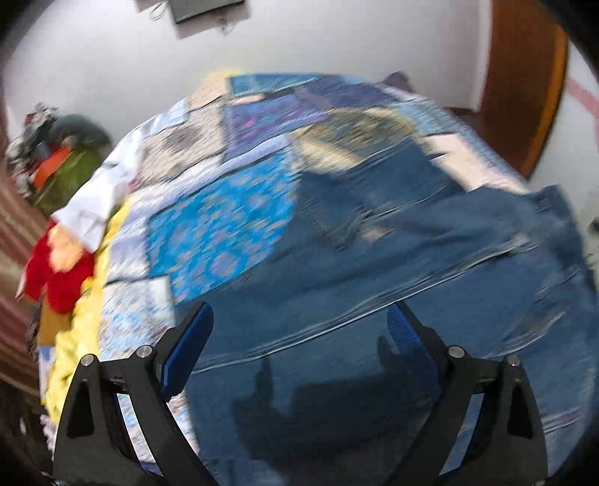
pixel 203,364 camera range:
20 cm
3D distance between pixel 115,220 and pixel 146,322:
26 cm
range to pixel 146,322:
24 cm
camera depth of pixel 115,220:
36 cm
depth excess of pixel 474,131 over pixel 455,299:
119 cm
sensor-to-pixel 377,97 distance:
44 cm
